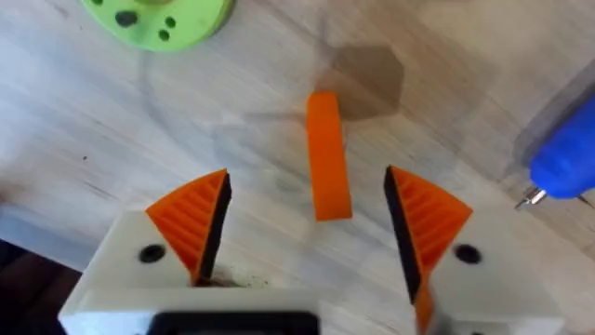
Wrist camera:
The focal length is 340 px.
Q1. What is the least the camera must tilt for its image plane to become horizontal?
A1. 33 degrees

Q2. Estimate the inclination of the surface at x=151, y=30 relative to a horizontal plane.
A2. 1 degree

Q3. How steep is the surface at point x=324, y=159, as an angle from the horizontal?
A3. 48 degrees

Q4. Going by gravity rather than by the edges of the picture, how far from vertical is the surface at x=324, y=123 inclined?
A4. 11 degrees

